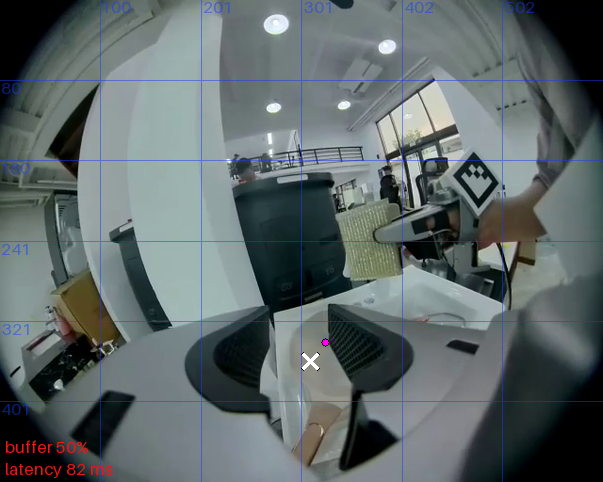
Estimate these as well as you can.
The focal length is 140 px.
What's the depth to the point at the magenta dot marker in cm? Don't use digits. Forty centimetres
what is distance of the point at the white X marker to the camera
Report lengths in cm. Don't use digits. Thirty-three centimetres
